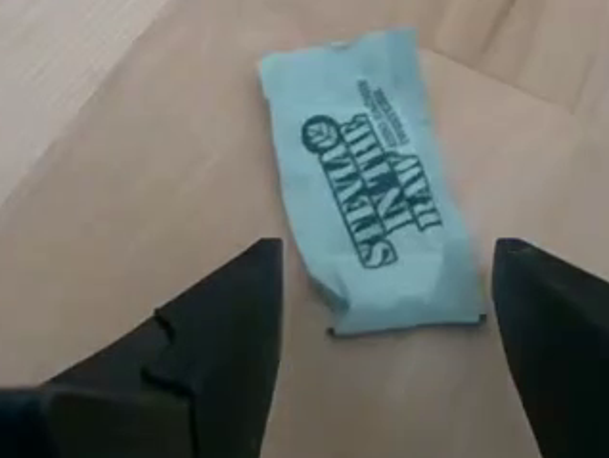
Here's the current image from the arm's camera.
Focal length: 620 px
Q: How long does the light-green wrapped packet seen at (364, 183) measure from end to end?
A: My estimate is 6.0 cm.
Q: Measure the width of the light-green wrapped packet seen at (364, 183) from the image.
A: Looks like 3.1 cm.
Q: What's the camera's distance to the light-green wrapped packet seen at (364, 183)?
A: 11.9 cm.
